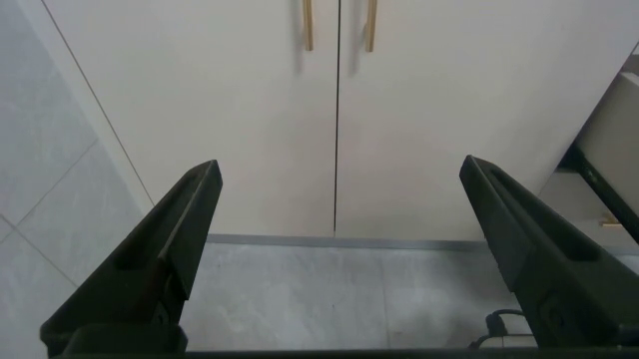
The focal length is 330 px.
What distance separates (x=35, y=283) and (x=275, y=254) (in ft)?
1.54

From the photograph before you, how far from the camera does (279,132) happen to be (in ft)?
1.79

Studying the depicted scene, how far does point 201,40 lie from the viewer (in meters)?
0.44

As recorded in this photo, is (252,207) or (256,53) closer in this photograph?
(256,53)

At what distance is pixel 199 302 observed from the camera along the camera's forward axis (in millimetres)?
746

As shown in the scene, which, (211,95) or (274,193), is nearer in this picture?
(211,95)

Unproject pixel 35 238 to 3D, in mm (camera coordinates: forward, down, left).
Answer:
(465, 82, 408)

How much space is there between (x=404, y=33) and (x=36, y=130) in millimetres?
526

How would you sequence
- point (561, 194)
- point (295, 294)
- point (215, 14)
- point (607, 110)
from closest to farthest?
point (215, 14)
point (607, 110)
point (561, 194)
point (295, 294)

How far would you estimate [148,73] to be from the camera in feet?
1.58

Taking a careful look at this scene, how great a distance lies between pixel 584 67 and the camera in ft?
1.44

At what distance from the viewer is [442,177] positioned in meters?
0.60

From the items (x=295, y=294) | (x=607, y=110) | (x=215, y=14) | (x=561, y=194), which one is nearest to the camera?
(x=215, y=14)

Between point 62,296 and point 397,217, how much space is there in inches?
23.90

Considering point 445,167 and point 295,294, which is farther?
point 295,294

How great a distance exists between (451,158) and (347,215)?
0.24m

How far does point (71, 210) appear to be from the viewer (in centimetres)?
52.0

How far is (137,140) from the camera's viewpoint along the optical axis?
0.57 meters

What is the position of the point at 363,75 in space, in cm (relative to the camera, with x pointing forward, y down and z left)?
(46.5, -15.3, -6.5)

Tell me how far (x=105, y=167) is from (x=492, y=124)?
671 millimetres

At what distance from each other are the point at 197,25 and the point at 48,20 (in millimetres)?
204

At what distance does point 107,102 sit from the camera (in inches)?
20.48

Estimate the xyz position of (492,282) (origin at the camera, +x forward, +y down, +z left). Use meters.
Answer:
(0.776, 0.241, -0.419)
